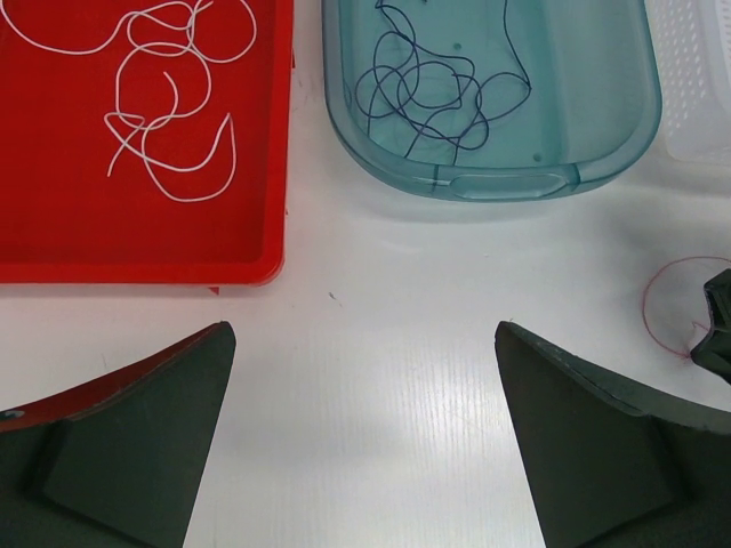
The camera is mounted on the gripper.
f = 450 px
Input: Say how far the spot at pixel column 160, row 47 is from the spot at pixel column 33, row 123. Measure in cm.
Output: 12.9 cm
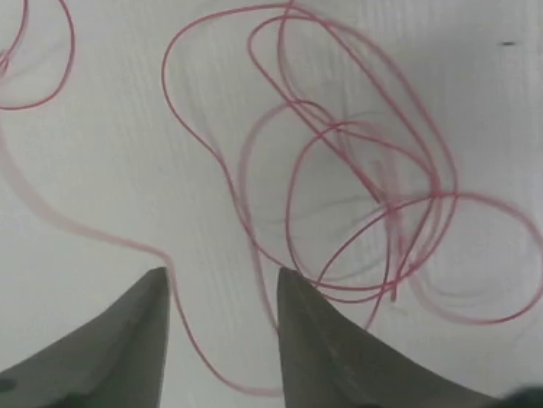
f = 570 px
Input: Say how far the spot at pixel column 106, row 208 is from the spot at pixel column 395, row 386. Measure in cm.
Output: 23.7 cm
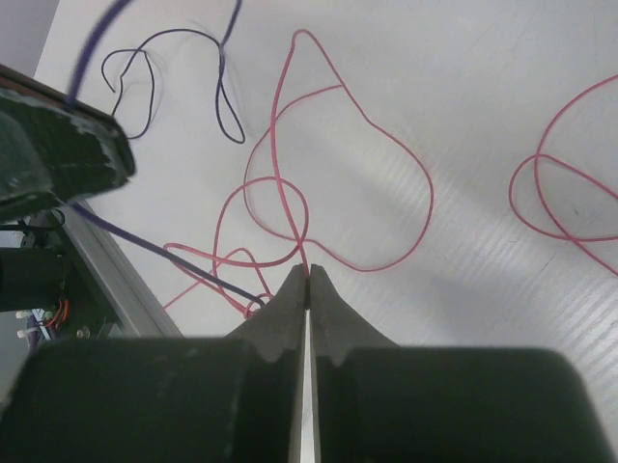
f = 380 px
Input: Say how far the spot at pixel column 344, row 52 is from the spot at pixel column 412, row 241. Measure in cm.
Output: 13.0 cm
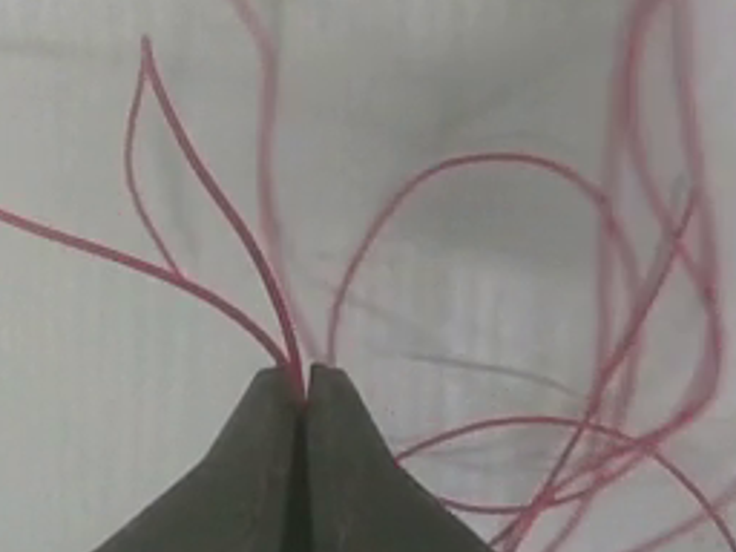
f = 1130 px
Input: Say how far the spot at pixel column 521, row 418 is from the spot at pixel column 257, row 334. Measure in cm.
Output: 5.5 cm
